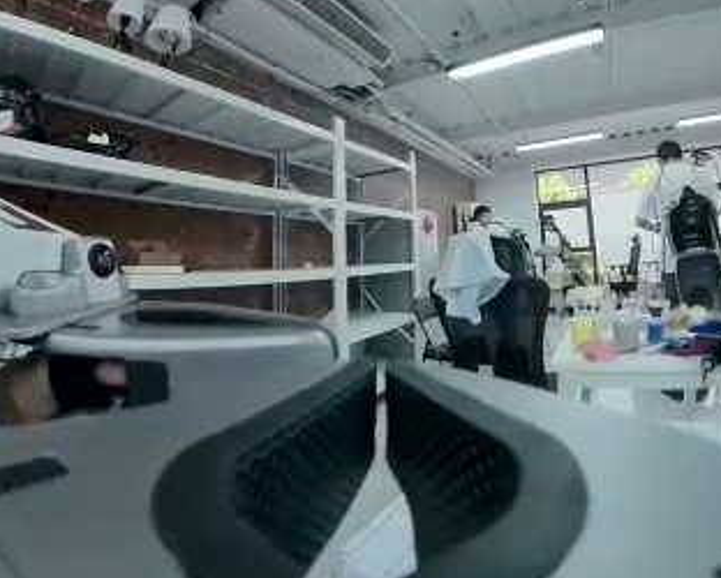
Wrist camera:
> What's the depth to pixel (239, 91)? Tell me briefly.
It's roughly 214cm from the lens.
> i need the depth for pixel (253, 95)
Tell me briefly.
Somewhere near 223cm.
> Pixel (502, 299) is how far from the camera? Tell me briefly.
Pixel (502, 299) sits about 131cm away.
